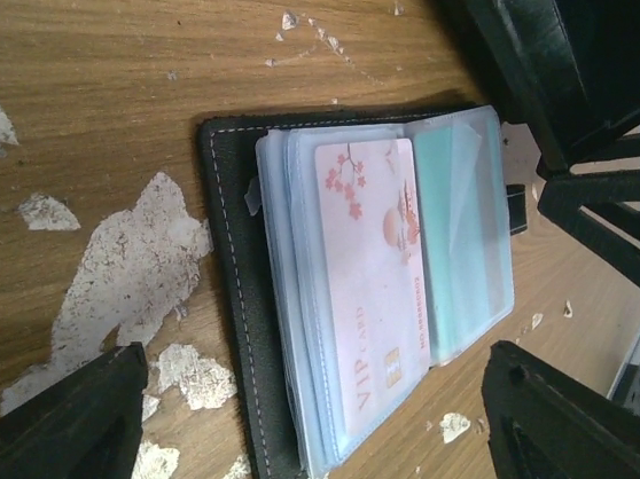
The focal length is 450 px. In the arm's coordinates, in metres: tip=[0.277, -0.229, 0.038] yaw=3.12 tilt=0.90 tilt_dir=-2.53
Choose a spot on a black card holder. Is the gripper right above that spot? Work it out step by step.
Black card holder: pixel (276, 309)
Spot straight below the gripper: (239, 349)
Error right in the picture ≈ 0.012 m
Error up in the picture ≈ 0.009 m
Picture right, in the arm's axes = (cos(yaw), sin(yaw)) = (cos(3.12), sin(3.12)) = (-1.000, 0.022)
Picture up, in the arm's axes = (-sin(yaw), cos(yaw)) = (-0.022, -1.000)
Move = error right × picture right + error up × picture up = 0.012 × (-1.000, 0.022) + 0.009 × (-0.022, -1.000) = (-0.012, -0.009) m
Target = tip + move = (0.277, -0.229) + (-0.012, -0.009) = (0.265, -0.238) m
Length of the move = √((-0.012)² + (-0.009)²) = 0.015 m
Lined up (within 0.02 m)? 0.015 < 0.02, so yes
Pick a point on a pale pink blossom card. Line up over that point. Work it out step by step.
Pale pink blossom card: pixel (368, 275)
Spot straight below the gripper: (239, 349)
Error right in the picture ≈ 0.043 m
Error up in the picture ≈ 0.016 m
Picture right, in the arm's axes = (cos(yaw), sin(yaw)) = (cos(3.12), sin(3.12)) = (-1.000, 0.022)
Picture up, in the arm's axes = (-sin(yaw), cos(yaw)) = (-0.022, -1.000)
Move = error right × picture right + error up × picture up = 0.043 × (-1.000, 0.022) + 0.016 × (-0.022, -1.000) = (-0.043, -0.015) m
Target = tip + move = (0.277, -0.229) + (-0.043, -0.015) = (0.234, -0.244) m
Length of the move = √((-0.043)² + (-0.015)²) = 0.046 m
Lined up before moving (within 0.02 m)? 0.046 ≥ 0.02, so no
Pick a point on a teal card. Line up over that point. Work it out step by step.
Teal card: pixel (460, 229)
Spot straight below the gripper: (239, 349)
Error right in the picture ≈ 0.098 m
Error up in the picture ≈ 0.029 m
Picture right, in the arm's axes = (cos(yaw), sin(yaw)) = (cos(3.12), sin(3.12)) = (-1.000, 0.022)
Picture up, in the arm's axes = (-sin(yaw), cos(yaw)) = (-0.022, -1.000)
Move = error right × picture right + error up × picture up = 0.098 × (-1.000, 0.022) + 0.029 × (-0.022, -1.000) = (-0.099, -0.027) m
Target = tip + move = (0.277, -0.229) + (-0.099, -0.027) = (0.178, -0.256) m
Length of the move = √((-0.099)² + (-0.027)²) = 0.103 m
Lined up before moving (within 0.02 m)? 0.103 ≥ 0.02, so no
